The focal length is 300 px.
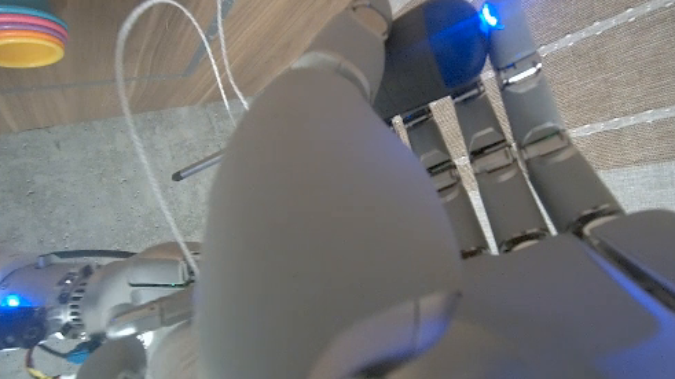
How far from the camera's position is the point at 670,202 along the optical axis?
298 millimetres

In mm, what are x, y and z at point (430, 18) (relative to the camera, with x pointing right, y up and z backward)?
(35, 59, -108)

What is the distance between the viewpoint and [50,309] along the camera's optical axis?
10.25 inches

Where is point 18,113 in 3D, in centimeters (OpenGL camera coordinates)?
(-56.9, 12.8, -63.0)

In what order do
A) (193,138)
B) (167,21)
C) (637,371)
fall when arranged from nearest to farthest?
(637,371)
(167,21)
(193,138)

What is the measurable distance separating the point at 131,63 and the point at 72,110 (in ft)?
0.747

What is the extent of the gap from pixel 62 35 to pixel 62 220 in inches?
21.97

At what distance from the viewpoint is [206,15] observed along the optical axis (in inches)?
18.90

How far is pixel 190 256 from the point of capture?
262 mm

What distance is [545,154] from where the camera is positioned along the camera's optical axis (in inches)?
3.70

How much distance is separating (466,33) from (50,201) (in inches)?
35.90

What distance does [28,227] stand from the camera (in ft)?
2.350

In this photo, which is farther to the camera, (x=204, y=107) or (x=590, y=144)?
(x=204, y=107)

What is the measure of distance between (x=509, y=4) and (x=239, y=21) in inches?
20.20

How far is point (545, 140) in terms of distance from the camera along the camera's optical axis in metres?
0.097

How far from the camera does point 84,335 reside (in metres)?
0.268

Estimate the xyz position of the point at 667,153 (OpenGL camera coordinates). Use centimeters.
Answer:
(36.5, 3.7, -29.1)

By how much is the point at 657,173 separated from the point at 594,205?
14.35 inches

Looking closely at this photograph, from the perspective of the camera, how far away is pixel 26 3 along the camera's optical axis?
30.6 centimetres

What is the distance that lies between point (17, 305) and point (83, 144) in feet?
2.143

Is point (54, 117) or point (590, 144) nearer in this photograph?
point (590, 144)

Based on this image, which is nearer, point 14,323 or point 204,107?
point 14,323

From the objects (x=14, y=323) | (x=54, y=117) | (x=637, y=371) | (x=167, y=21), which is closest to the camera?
(x=637, y=371)
